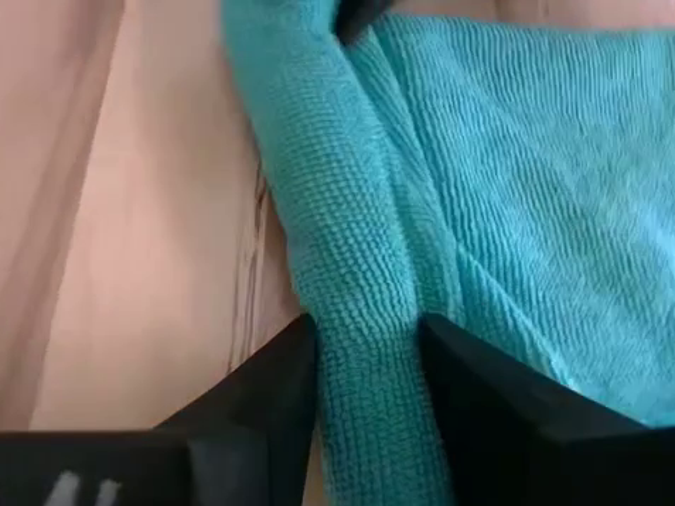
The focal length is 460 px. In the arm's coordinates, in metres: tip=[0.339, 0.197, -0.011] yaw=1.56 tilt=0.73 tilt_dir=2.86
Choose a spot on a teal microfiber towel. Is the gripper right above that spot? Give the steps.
Teal microfiber towel: at (518, 170)
Where the gripper would land: (371, 334)
Offset right in the image ≈ 0.045 m
Offset up in the image ≈ 0.048 m
Image right, in the arm's axes = (cos(yaw), sin(yaw)) = (cos(1.56), sin(1.56)) = (0.011, 1.000)
Image up, in the arm's axes = (-sin(yaw), cos(yaw)) = (-1.000, 0.011)
Move = offset right × image right + offset up × image up = 0.045 × (0.011, 1.000) + 0.048 × (-1.000, 0.011) = (-0.048, 0.046) m
Goal = tip + move = (0.339, 0.197) + (-0.048, 0.046) = (0.291, 0.243) m
Length of the move = √((-0.048)² + 0.046²) = 0.066 m
Lined up (within 0.02 m)? 0.066 ≥ 0.02, so no
